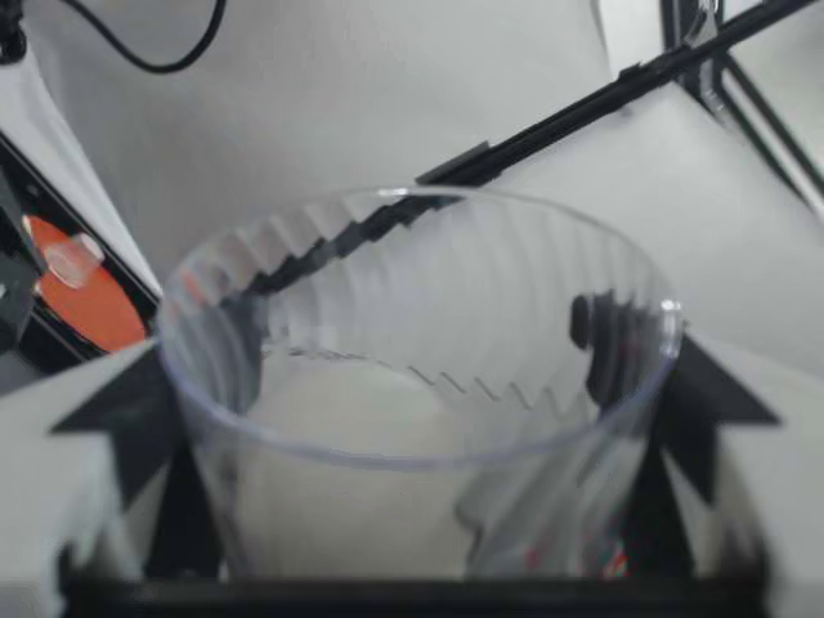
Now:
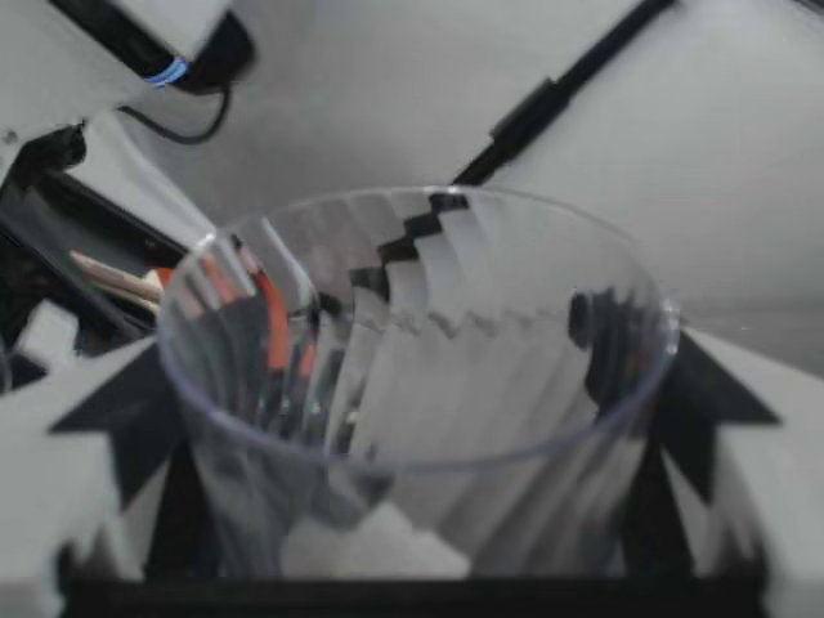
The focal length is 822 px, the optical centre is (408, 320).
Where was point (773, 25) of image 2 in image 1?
[705, 156]
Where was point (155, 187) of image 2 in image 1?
[54, 132]
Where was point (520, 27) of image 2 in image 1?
[474, 86]
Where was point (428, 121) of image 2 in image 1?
[359, 149]
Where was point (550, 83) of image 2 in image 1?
[487, 147]
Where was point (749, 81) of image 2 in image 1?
[672, 202]
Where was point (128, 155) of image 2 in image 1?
[33, 90]
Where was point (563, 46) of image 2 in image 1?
[509, 117]
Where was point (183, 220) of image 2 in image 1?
[76, 176]
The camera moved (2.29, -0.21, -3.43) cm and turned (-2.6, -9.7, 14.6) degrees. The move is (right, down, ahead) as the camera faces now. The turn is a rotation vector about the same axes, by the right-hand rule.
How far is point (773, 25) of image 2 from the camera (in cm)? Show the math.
Same point in image 1: (705, 156)
Lens distortion: small
With the camera's turn undone = (705, 156) rotated by (2.6, 9.7, -14.6) degrees = (815, 8)
Parallax in x = 815 - 773 = 42 px
Pixels from centre = 815 - 408 = 407 px
Depth = (focal length * move right - pixels from centre * move ahead) / parallax = (822 * 2.29 - 407 * (-3.43)) / 42 = (1882.38 - (-1396.01)) / 42 = 3278.39 / 42 = 78.1 cm
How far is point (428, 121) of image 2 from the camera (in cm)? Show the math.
Same point in image 1: (359, 149)
Lens distortion: small
With the camera's turn undone = (359, 149) rotated by (2.6, 9.7, -14.6) degrees = (450, 110)
Parallax in x = 450 - 428 = 22 px
Pixels from centre = 450 - 408 = 42 px
Depth = (focal length * move right - pixels from centre * move ahead) / parallax = (822 * 2.29 - 42 * (-3.43)) / 22 = (1882.38 - (-144.06)) / 22 = 2026.44 / 22 = 92.1 cm
